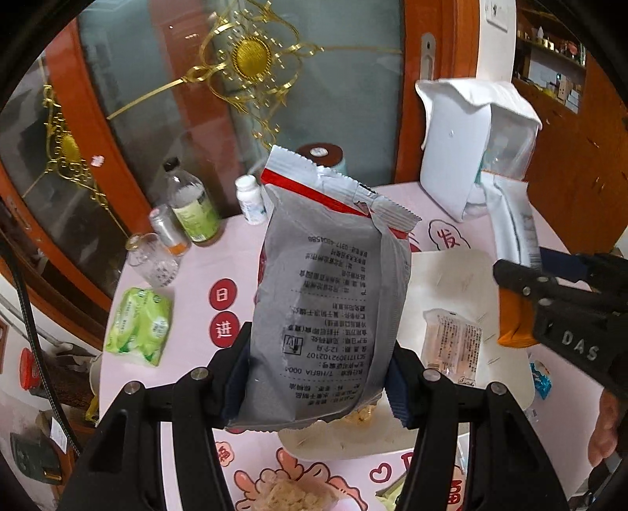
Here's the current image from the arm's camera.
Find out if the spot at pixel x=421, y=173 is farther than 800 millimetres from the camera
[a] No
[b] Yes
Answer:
a
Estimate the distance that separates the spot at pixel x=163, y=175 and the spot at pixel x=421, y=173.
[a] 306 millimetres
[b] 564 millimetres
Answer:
b
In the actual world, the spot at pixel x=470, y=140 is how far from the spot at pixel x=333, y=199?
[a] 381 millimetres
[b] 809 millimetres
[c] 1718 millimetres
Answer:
a
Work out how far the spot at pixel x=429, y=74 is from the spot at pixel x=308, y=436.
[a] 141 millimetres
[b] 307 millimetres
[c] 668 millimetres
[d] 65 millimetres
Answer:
c
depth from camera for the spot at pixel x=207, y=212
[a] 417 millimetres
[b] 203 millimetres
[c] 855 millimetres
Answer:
a
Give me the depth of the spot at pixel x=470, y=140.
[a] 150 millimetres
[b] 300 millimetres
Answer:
b
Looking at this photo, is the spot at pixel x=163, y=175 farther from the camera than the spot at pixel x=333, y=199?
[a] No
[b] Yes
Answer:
b
